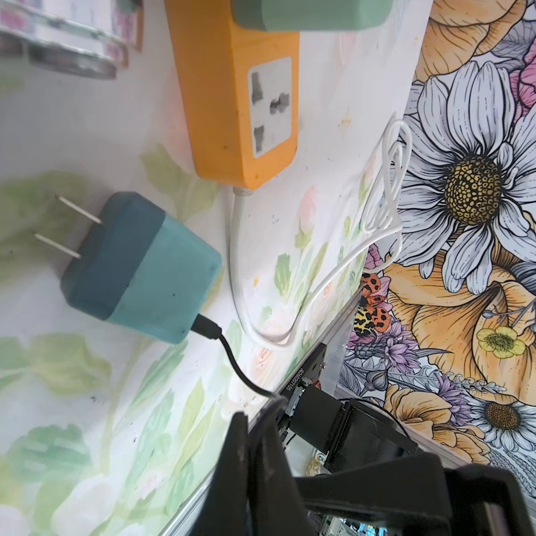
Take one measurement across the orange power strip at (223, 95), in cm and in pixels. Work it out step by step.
Real span ~ 5.5 cm
Opposite edges: (181, 95), (299, 95)
Apparent span = 299 - 181 = 118 px
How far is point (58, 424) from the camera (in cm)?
12.8
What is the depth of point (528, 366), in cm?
52.0
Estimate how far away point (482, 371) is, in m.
0.56
